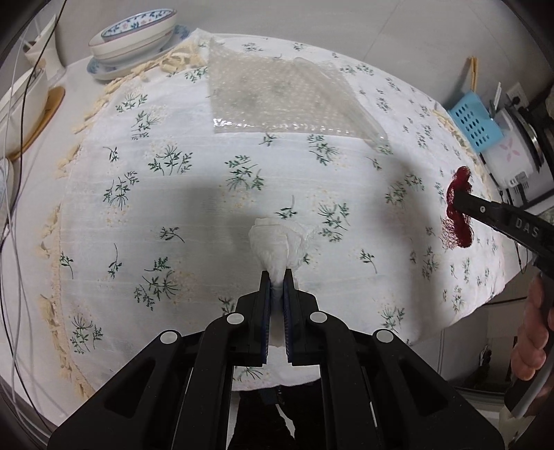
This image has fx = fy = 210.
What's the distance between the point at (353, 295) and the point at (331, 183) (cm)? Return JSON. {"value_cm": 11.9}
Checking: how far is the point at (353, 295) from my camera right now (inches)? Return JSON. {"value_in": 7.5}
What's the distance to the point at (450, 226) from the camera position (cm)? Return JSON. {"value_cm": 15.2}
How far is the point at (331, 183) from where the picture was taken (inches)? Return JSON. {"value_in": 8.7}
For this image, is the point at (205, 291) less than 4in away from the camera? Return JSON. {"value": false}
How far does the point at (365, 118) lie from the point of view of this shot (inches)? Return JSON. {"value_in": 10.8}
